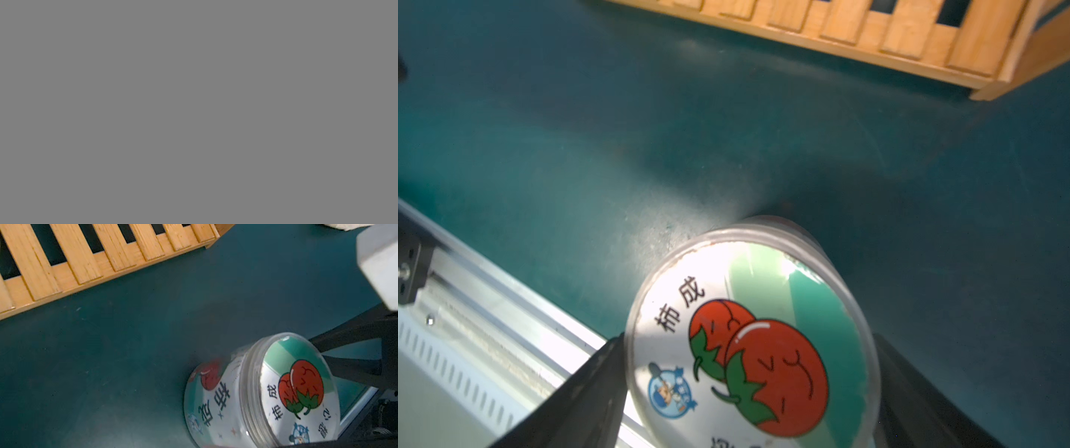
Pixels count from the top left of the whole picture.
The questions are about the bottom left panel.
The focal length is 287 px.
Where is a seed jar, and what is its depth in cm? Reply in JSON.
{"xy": [256, 398], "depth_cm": 16.9}
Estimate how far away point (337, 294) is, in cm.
38.9
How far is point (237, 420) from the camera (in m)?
0.179
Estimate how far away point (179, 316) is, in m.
0.258
